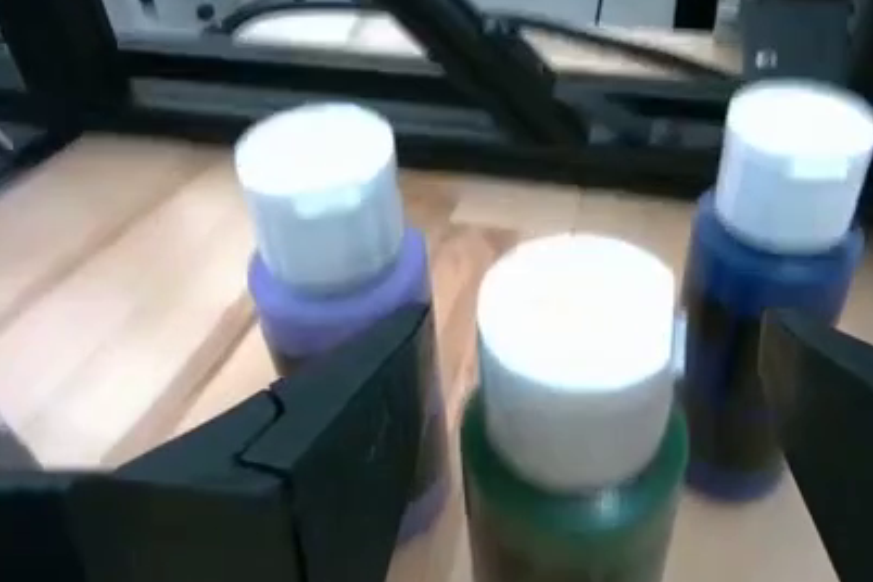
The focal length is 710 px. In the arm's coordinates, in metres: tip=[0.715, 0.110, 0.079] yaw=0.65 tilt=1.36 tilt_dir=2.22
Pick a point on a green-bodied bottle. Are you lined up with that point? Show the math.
Green-bodied bottle: pixel (576, 389)
Going straight down, the gripper lands at: (603, 334)
Error right in the picture ≈ -0.005 m
Error up in the picture ≈ -0.023 m
Picture right, in the arm's axes = (cos(yaw), sin(yaw)) = (cos(0.65), sin(0.65)) = (0.796, 0.605)
Picture up, in the arm's axes = (-sin(yaw), cos(yaw)) = (-0.605, 0.796)
Move = error right × picture right + error up × picture up = -0.005 × (0.796, 0.605) + (-0.023) × (-0.605, 0.796) = (0.010, -0.021) m
Goal = tip + move = (0.715, 0.110) + (0.010, -0.021) = (0.725, 0.089) m
Distance to move = √(0.010² + (-0.021)²) = 0.023 m
Lined up (within 0.02 m)? 0.023 ≥ 0.02, so no
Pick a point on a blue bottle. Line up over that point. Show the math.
Blue bottle: pixel (778, 285)
Going straight down, the gripper lands at: (603, 334)
Error right in the picture ≈ 0.036 m
Error up in the picture ≈ 0.024 m
Picture right, in the arm's axes = (cos(yaw), sin(yaw)) = (cos(0.65), sin(0.65)) = (0.796, 0.605)
Picture up, in the arm's axes = (-sin(yaw), cos(yaw)) = (-0.605, 0.796)
Move = error right × picture right + error up × picture up = 0.036 × (0.796, 0.605) + 0.024 × (-0.605, 0.796) = (0.014, 0.041) m
Goal = tip + move = (0.715, 0.110) + (0.014, 0.041) = (0.729, 0.151) m
Distance to move = √(0.014² + 0.041²) = 0.043 m
Lined up before the move (within 0.02 m)? 0.043 ≥ 0.02, so no
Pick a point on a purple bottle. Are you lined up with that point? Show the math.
Purple bottle: pixel (329, 263)
Going straight down, the gripper lands at: (603, 334)
Error right in the picture ≈ -0.045 m
Error up in the picture ≈ 0.015 m
Picture right, in the arm's axes = (cos(yaw), sin(yaw)) = (cos(0.65), sin(0.65)) = (0.796, 0.605)
Picture up, in the arm's axes = (-sin(yaw), cos(yaw)) = (-0.605, 0.796)
Move = error right × picture right + error up × picture up = -0.045 × (0.796, 0.605) + 0.015 × (-0.605, 0.796) = (-0.045, -0.015) m
Goal = tip + move = (0.715, 0.110) + (-0.045, -0.015) = (0.670, 0.095) m
Distance to move = √((-0.045)² + (-0.015)²) = 0.047 m
Lined up (within 0.02 m)? 0.047 ≥ 0.02, so no
